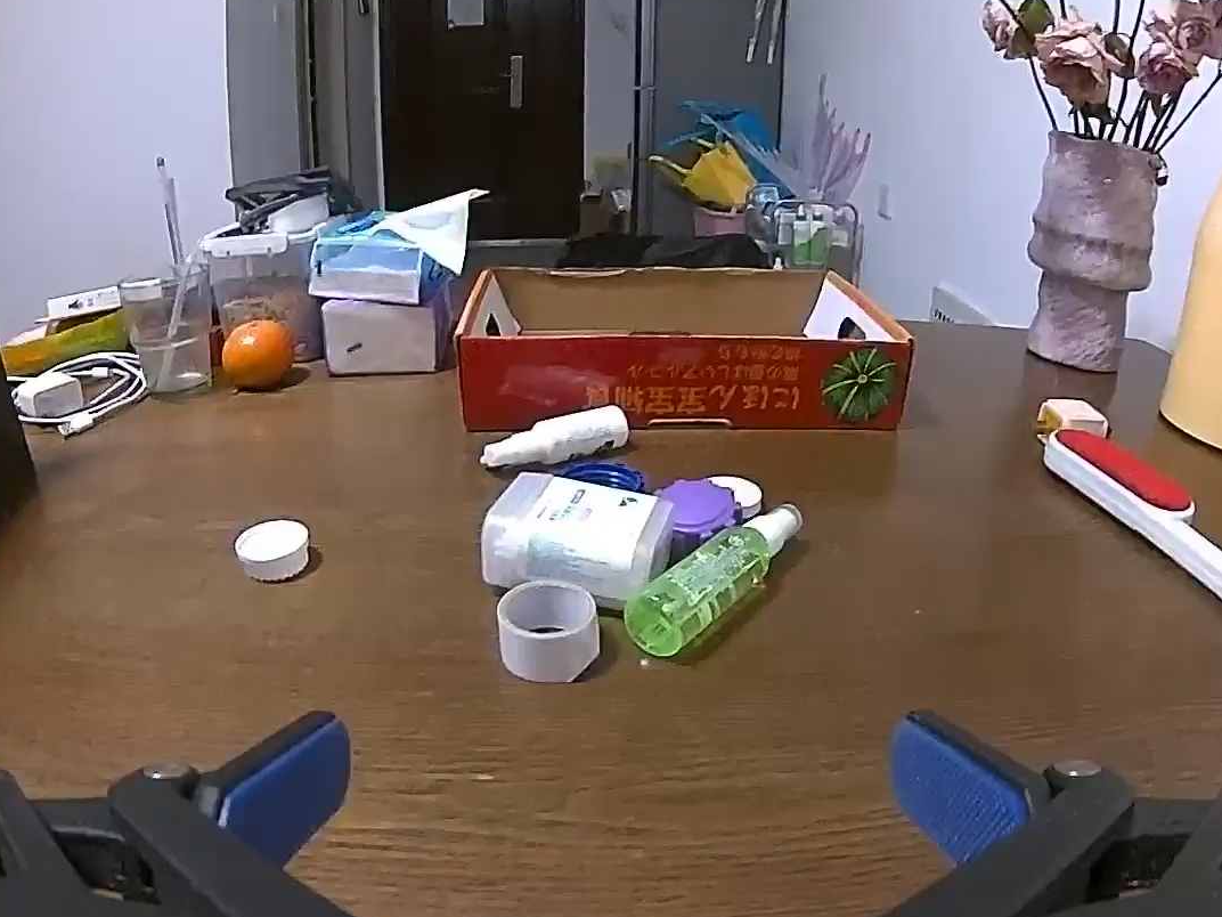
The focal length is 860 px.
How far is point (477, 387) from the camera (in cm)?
59.4
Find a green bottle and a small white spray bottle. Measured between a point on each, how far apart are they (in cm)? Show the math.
Green bottle: pixel (708, 584), depth ≈ 39.7 cm
Small white spray bottle: pixel (557, 439), depth ≈ 55.3 cm
Gap in the image plane ≈ 11.5 cm
Depth gap = 55.3 - 39.7 = 15.6 cm
Straight-line distance = sqrt(gap in the image plane^2 + depth gap^2) = sqrt(11.5^2 + 15.6^2) = 19.4 cm
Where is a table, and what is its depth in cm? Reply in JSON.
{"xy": [58, 525], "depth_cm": 48.4}
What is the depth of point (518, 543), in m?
0.41
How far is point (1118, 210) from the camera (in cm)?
70.1
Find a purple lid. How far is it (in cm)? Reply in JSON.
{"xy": [697, 508], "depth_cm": 46.9}
